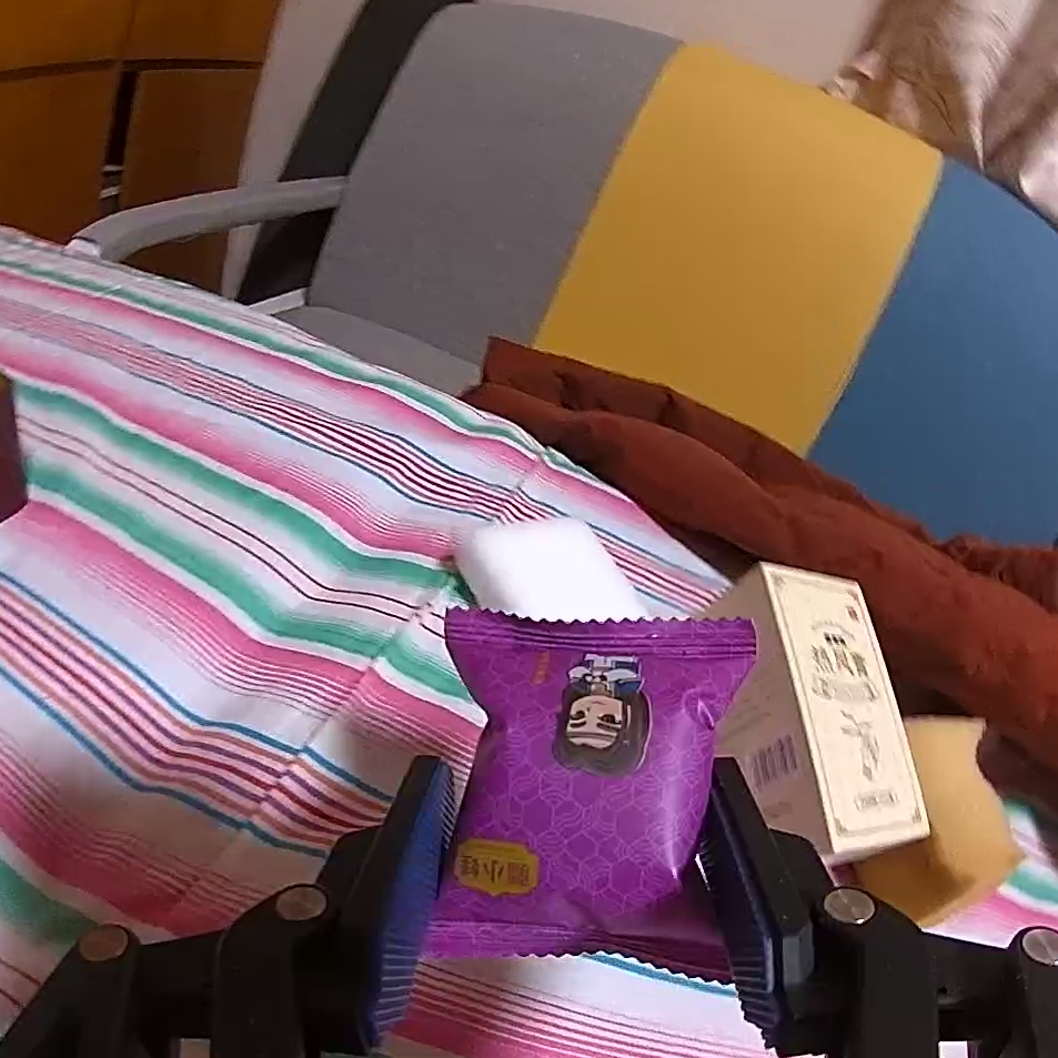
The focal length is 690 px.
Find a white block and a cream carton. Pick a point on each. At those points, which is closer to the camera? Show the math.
White block: pixel (554, 572), depth ~ 25.5 cm
Cream carton: pixel (839, 703), depth ~ 20.0 cm
Compare the depths: 20.0 < 25.5
Closer: cream carton
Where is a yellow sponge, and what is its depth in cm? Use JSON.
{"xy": [960, 840], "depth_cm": 19.1}
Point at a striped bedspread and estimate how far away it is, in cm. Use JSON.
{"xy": [72, 648], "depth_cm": 18.0}
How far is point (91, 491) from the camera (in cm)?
23.2
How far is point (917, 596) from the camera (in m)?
0.277
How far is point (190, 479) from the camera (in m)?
0.258
